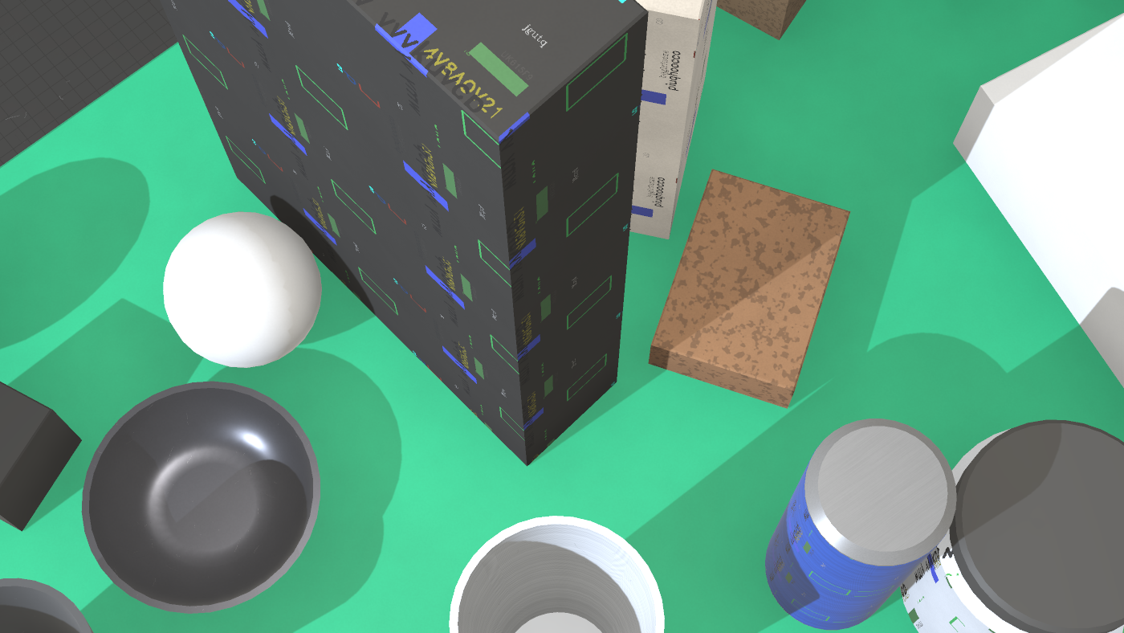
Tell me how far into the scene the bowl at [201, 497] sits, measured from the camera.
712 mm.
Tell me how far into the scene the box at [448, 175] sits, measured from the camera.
488 mm.
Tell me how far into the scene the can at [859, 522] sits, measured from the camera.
575 mm.
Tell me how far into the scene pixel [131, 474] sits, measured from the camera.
710 mm.
